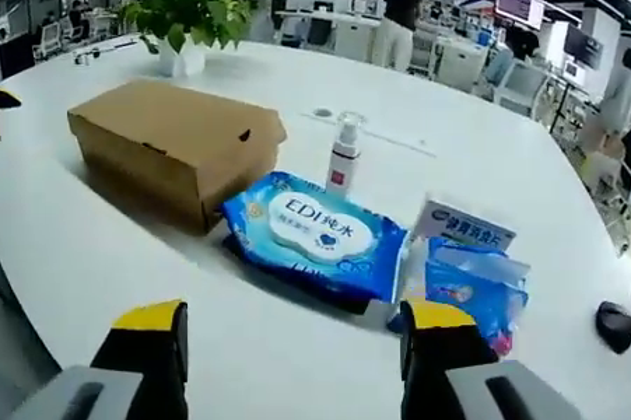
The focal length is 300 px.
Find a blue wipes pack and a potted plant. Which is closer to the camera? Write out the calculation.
Blue wipes pack: at (293, 228), depth ≈ 27.7 cm
Potted plant: at (189, 13), depth ≈ 63.9 cm
Compare the depths: 27.7 < 63.9
Closer to the camera: blue wipes pack
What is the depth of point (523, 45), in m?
1.750
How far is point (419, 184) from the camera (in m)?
0.419
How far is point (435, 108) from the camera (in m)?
0.710
